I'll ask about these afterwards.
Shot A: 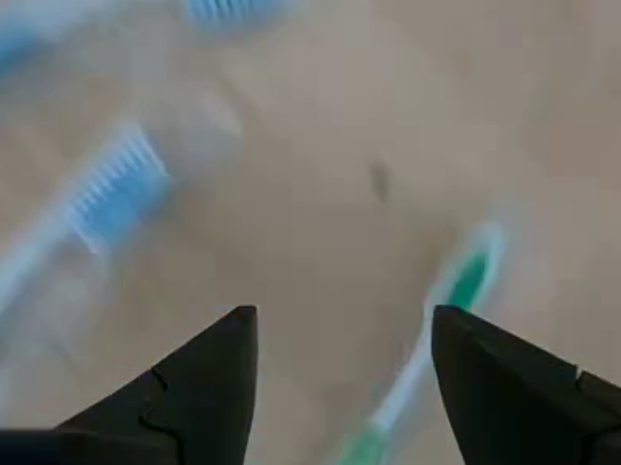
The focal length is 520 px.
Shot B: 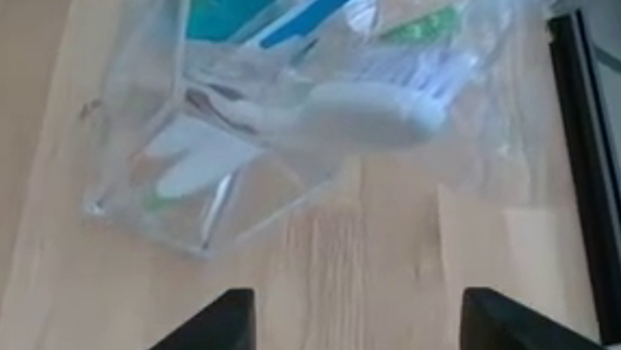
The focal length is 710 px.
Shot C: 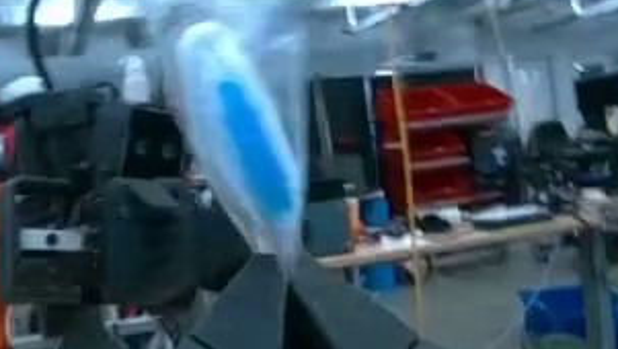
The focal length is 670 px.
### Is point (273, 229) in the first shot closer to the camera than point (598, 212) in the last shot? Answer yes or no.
yes

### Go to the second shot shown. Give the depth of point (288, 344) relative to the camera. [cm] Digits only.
26

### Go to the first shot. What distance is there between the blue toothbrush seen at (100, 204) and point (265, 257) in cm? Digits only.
5

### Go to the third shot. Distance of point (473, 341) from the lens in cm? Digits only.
355

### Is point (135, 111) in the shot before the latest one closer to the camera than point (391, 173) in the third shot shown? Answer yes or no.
yes

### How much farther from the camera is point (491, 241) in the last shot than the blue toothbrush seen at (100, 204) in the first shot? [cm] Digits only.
235

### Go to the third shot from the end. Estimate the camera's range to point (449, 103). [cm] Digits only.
15

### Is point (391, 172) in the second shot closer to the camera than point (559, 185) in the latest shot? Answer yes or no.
yes

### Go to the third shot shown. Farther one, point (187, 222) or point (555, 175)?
point (555, 175)

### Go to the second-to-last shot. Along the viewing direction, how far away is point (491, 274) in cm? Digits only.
35

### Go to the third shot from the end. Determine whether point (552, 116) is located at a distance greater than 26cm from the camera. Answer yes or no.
no

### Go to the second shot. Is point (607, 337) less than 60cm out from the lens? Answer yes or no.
yes

